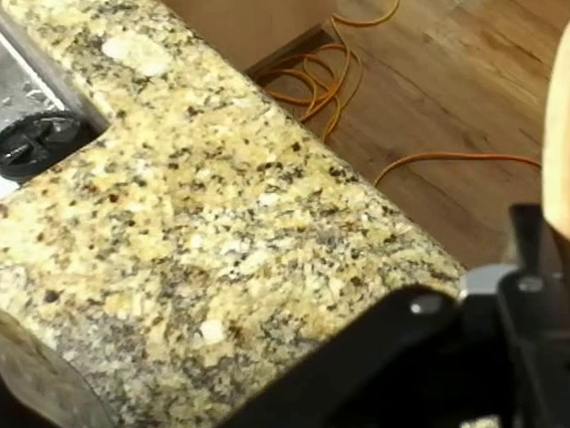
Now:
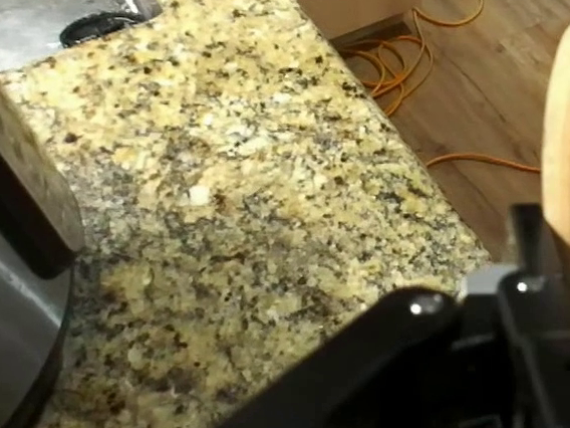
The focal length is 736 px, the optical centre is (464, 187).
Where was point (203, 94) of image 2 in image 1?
[183, 214]
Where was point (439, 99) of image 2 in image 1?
[377, 104]
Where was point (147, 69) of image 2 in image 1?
[112, 197]
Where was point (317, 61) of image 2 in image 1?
[295, 149]
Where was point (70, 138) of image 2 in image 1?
[51, 296]
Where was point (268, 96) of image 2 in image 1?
[254, 201]
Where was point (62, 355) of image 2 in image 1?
out of view
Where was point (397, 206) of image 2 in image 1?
hidden
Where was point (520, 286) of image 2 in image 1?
on the gripper
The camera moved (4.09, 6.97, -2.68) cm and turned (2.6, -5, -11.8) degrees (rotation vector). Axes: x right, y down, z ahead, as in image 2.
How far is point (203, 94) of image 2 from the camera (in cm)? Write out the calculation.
In image 1: (183, 214)
Lens distortion: small
Without the rotation = (183, 214) rotated by (-2.6, 5, 11.8) degrees = (251, 196)
Disparity in y = 196 - 94 = 102 px
Pixels from centre = 196 - 187 = 9 px
Depth = (focal length * move down - pixels from centre * move ahead) / disparity = (736 * 6.97 - 9 * (-2.68)) / 102 = (5129.92 - (-24.12)) / 102 = 5154.04 / 102 = 50.5 cm
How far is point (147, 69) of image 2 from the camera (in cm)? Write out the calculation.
In image 1: (112, 197)
Lens distortion: small
Without the rotation = (112, 197) rotated by (-2.6, 5, 11.8) degrees = (189, 166)
Disparity in y = 166 - 69 = 97 px
Pixels from centre = 166 - 187 = -21 px
Depth = (focal length * move down - pixels from centre * move ahead) / disparity = (736 * 6.97 - (-21) * (-2.68)) / 97 = (5129.92 - 56.28) / 97 = 5073.64 / 97 = 52.3 cm
